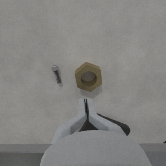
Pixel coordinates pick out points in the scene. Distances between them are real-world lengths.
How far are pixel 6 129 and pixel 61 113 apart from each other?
10.9 centimetres

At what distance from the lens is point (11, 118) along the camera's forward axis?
18.3cm

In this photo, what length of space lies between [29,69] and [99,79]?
95 mm

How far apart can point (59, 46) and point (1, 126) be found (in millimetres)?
177

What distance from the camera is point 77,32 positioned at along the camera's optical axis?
0.432 ft

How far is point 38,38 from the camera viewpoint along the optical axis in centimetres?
13.3

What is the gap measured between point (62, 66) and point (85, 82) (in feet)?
0.13

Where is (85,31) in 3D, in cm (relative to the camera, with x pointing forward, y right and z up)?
(13.1, 0.2, 6.2)

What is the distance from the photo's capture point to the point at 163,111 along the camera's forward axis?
0.18 meters

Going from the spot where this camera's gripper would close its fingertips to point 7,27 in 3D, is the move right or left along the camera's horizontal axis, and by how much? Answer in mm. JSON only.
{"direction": "left", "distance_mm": 93}

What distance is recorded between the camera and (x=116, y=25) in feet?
0.43

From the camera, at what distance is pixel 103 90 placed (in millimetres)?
164

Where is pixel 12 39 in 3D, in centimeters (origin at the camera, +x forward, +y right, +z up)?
(13.3, -8.8, 5.4)

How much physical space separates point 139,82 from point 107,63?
0.182 feet

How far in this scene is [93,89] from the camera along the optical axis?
0.14m

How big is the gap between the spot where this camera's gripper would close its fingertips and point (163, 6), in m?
0.14

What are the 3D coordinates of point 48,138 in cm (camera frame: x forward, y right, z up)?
(20.4, -6.5, -10.4)

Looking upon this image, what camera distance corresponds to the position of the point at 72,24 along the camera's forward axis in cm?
12.8

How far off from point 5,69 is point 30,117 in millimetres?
88

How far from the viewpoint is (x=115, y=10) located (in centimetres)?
12.4
